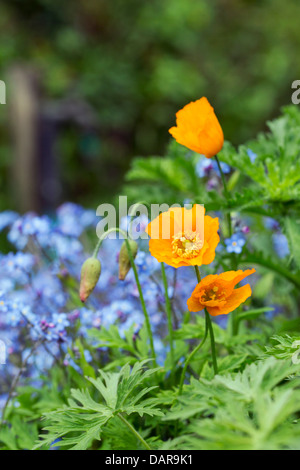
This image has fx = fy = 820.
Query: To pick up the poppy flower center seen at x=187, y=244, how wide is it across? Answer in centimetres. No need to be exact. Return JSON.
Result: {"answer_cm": 2}
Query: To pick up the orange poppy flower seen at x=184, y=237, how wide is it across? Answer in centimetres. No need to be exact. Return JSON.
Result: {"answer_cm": 5}
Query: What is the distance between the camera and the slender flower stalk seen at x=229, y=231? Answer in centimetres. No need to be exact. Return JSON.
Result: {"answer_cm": 65}
